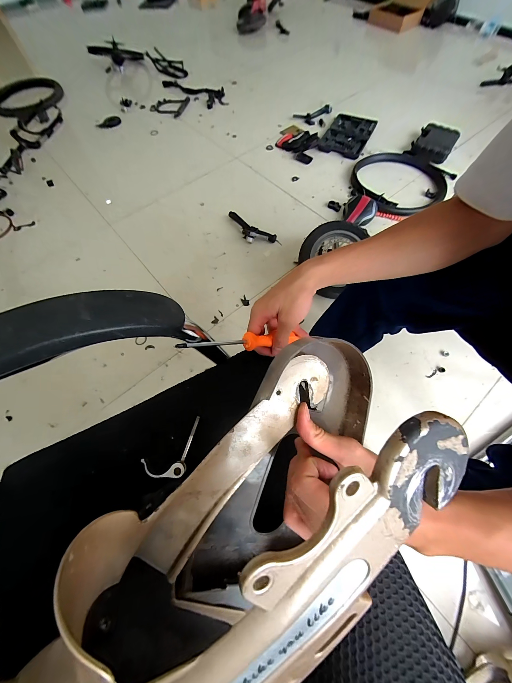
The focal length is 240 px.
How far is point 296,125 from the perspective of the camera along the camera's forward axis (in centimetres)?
145.3

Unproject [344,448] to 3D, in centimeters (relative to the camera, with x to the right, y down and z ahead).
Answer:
(7.6, 9.1, 20.2)

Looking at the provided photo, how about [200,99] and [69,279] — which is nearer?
[69,279]

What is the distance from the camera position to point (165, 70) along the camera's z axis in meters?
1.737

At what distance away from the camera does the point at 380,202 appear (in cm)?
110.2

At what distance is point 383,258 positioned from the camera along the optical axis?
304mm

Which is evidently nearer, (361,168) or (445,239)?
(445,239)

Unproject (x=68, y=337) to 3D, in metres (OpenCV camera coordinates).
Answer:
(-0.138, -0.003, 0.175)

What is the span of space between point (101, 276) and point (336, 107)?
5.564ft

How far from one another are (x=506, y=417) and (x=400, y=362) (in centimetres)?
32.5

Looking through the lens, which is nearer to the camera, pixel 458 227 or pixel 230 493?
pixel 230 493

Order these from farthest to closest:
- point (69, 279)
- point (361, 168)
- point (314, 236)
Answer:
point (361, 168), point (69, 279), point (314, 236)

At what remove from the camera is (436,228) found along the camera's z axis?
28.9cm

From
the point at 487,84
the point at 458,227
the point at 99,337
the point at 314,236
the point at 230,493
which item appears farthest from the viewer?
the point at 487,84

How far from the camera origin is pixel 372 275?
321 mm

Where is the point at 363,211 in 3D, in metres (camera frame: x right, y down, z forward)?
(0.479, -0.582, 1.061)

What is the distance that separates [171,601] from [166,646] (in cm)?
2.3

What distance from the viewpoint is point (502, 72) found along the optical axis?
4.913 feet

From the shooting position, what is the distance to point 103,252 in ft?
3.641

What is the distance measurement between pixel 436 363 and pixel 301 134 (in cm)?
143.6

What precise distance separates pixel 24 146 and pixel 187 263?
4.883ft

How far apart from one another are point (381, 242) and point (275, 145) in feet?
4.918

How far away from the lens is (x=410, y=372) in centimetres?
81.4
